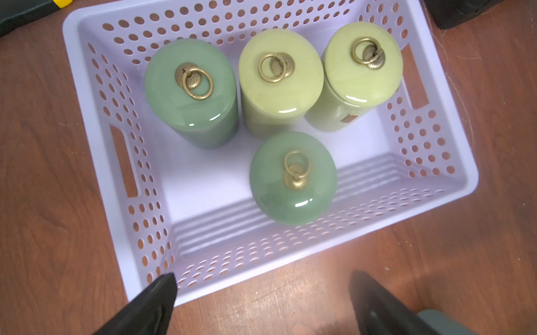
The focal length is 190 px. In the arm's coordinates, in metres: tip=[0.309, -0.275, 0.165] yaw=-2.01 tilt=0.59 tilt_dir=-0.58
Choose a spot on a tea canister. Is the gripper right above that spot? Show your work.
Tea canister: pixel (191, 83)
Where the gripper would land: (253, 227)
Error right in the image ≈ -0.055 m
Error up in the image ≈ 0.128 m
Image right, in the arm's axes = (cos(yaw), sin(yaw)) = (cos(-2.01), sin(-2.01)) = (-0.425, -0.905)
Image up, in the arm's axes = (-sin(yaw), cos(yaw)) = (0.905, -0.425)
Move = error right × image right + error up × image up = -0.055 × (-0.425, -0.905) + 0.128 × (0.905, -0.425) = (0.139, -0.005) m
Goal = tip + move = (0.309, -0.275) + (0.139, -0.005) = (0.448, -0.280) m
Length of the move = √(0.139² + (-0.005)²) = 0.139 m
Lined up (within 0.02 m)? 0.139 ≥ 0.02, so no
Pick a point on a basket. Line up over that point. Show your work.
Basket: pixel (189, 226)
Where the gripper would land: (253, 227)
Error right in the image ≈ -0.081 m
Error up in the image ≈ 0.004 m
Image right, in the arm's axes = (cos(yaw), sin(yaw)) = (cos(-2.01), sin(-2.01)) = (-0.425, -0.905)
Image up, in the arm's axes = (-sin(yaw), cos(yaw)) = (0.905, -0.425)
Move = error right × image right + error up × image up = -0.081 × (-0.425, -0.905) + 0.004 × (0.905, -0.425) = (0.038, 0.072) m
Goal = tip + move = (0.309, -0.275) + (0.038, 0.072) = (0.347, -0.203) m
Length of the move = √(0.038² + 0.072²) = 0.081 m
Lined up before moving (within 0.02 m)? 0.081 ≥ 0.02, so no
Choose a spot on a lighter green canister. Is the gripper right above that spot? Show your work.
Lighter green canister: pixel (280, 65)
Where the gripper would land: (253, 227)
Error right in the image ≈ 0.021 m
Error up in the image ≈ 0.144 m
Image right, in the arm's axes = (cos(yaw), sin(yaw)) = (cos(-2.01), sin(-2.01)) = (-0.425, -0.905)
Image up, in the arm's axes = (-sin(yaw), cos(yaw)) = (0.905, -0.425)
Move = error right × image right + error up × image up = 0.021 × (-0.425, -0.905) + 0.144 × (0.905, -0.425) = (0.121, -0.080) m
Goal = tip + move = (0.309, -0.275) + (0.121, -0.080) = (0.430, -0.355) m
Length of the move = √(0.121² + (-0.080)²) = 0.145 m
Lined up (within 0.02 m)? 0.145 ≥ 0.02, so no
